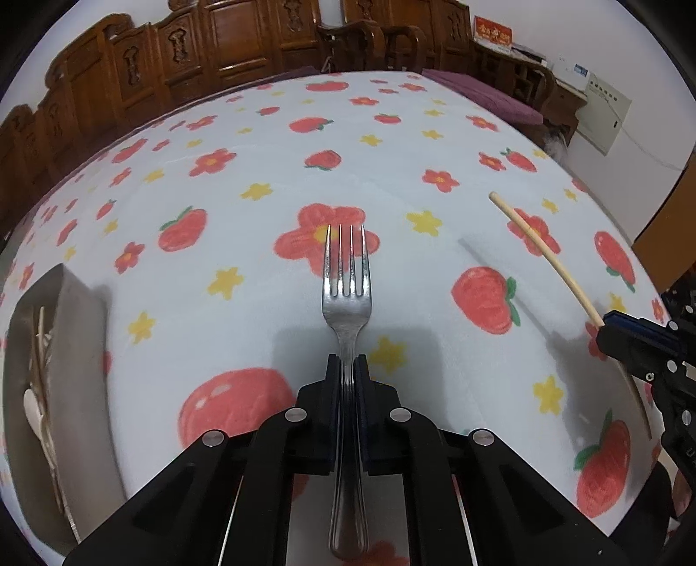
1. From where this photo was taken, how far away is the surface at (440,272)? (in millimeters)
approximately 168 mm
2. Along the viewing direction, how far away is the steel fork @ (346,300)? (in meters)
approximately 0.154 m
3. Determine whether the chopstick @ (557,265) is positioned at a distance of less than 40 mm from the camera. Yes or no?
no
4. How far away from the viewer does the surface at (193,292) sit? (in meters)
approximately 0.160 m
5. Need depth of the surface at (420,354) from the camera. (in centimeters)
approximately 14.1 cm
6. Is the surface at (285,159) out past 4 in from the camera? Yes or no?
yes
